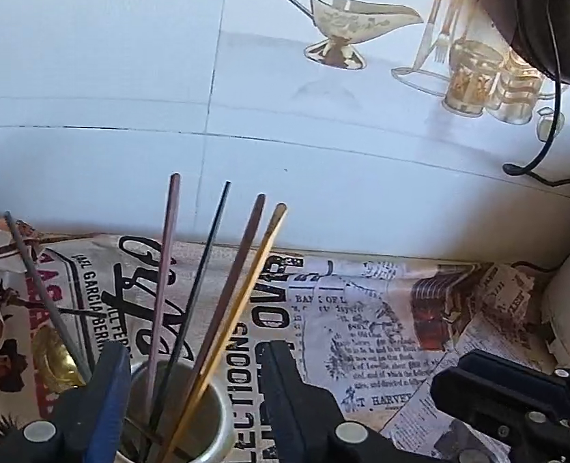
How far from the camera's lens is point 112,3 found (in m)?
0.26

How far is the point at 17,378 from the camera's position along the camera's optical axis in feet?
0.98

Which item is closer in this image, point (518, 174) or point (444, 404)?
point (444, 404)

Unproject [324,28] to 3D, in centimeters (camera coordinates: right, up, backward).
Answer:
(3.8, 16.1, -30.9)

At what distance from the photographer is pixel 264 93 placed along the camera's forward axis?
33.8cm

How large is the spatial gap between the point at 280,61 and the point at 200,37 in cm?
6.7

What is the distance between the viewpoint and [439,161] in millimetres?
417

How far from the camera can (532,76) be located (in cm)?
36.4

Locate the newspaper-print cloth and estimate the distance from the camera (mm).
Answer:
[368, 327], 460 mm

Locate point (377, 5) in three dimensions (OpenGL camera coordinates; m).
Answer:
(0.083, 0.181, -0.302)

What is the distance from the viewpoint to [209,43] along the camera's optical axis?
0.30 m

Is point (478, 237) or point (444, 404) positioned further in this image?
point (478, 237)

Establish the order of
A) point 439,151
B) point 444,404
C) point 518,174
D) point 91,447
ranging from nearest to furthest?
point 91,447, point 444,404, point 518,174, point 439,151

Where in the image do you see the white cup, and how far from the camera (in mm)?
(173, 450), 262 mm

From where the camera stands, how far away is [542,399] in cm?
12.9

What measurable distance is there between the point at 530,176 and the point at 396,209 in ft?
0.63

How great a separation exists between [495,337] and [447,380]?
16.49 inches

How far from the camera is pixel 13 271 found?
13.78 inches

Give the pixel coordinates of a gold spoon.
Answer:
(54, 359)

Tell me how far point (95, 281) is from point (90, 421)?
0.36 meters
